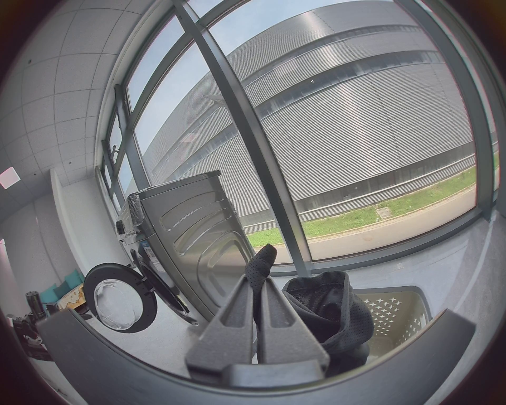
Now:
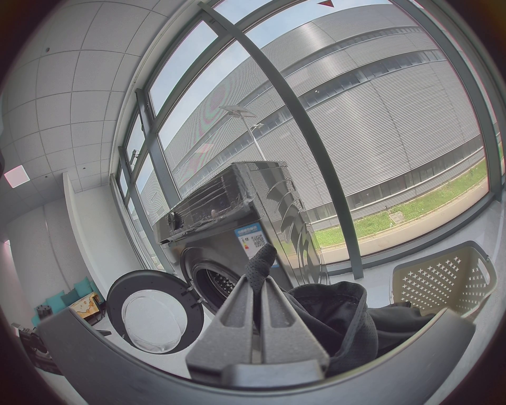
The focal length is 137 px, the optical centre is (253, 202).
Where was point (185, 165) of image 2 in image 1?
[156, 163]
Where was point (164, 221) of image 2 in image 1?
[117, 225]
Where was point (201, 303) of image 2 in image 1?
[153, 292]
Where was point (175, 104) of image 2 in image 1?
[147, 102]
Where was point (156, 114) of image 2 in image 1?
[131, 110]
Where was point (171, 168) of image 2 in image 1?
[146, 165]
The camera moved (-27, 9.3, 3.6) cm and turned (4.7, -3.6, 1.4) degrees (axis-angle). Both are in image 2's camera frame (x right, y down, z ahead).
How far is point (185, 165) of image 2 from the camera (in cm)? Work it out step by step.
Same point in image 1: (156, 163)
Lens distortion: too large to triangulate
Depth ≈ 131.8 cm
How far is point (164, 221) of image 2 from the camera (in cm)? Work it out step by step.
Same point in image 1: (117, 225)
Lens distortion: too large to triangulate
Depth ≈ 46.5 cm
